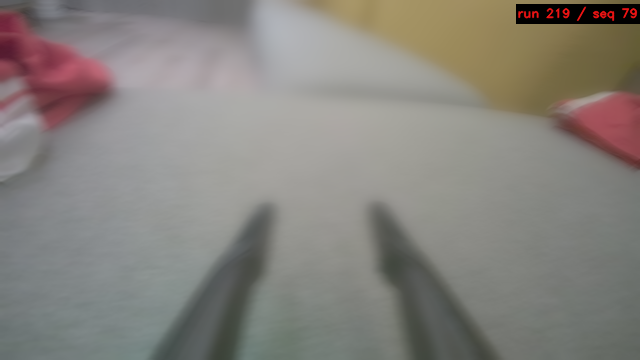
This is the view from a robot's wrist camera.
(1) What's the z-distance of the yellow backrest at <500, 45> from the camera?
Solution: About 26.1 in
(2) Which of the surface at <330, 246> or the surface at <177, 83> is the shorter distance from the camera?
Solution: The surface at <330, 246>
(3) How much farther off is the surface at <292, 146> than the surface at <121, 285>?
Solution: About 3.8 in
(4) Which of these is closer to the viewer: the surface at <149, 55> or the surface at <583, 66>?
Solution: The surface at <583, 66>
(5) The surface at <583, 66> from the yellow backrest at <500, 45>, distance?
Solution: About 8.1 in
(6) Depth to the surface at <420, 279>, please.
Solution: About 2.7 in
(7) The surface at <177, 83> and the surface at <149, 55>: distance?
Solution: About 23.5 in
